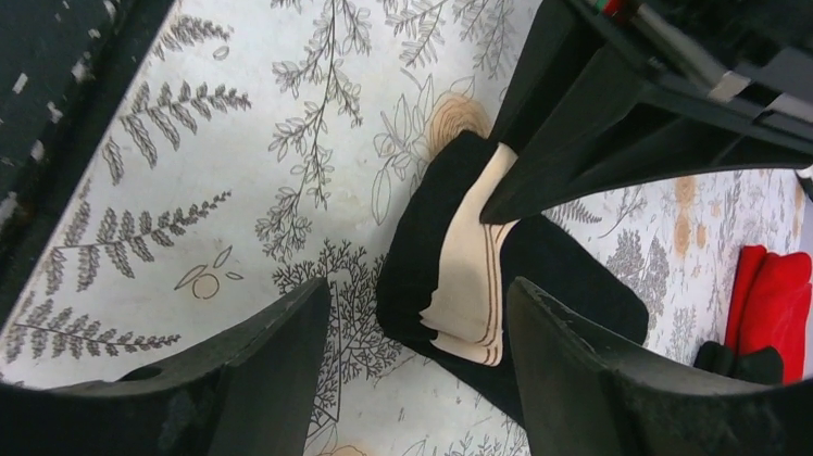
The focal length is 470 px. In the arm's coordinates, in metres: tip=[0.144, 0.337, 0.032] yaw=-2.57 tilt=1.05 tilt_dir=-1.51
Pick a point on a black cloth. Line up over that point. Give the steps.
Black cloth: at (542, 256)
Spot straight below the gripper: (366, 276)
Gap right in the image ≈ 0.094 m
Gap up in the image ≈ 0.002 m
Image right, in the arm's axes = (cos(yaw), sin(yaw)) = (cos(-2.57), sin(-2.57)) = (-0.841, -0.541)
Image up, in the arm's axes = (-sin(yaw), cos(yaw)) = (0.541, -0.841)
Move = gap right × image right + gap up × image up = 0.094 × (-0.841, -0.541) + 0.002 × (0.541, -0.841) = (-0.078, -0.053) m
New position = tip + move = (0.144, 0.337) + (-0.078, -0.053) = (0.066, 0.284) m
Distance to move = √((-0.078)² + (-0.053)²) = 0.094 m
Lined up to begin with (within 0.02 m)? 0.094 ≥ 0.02, so no
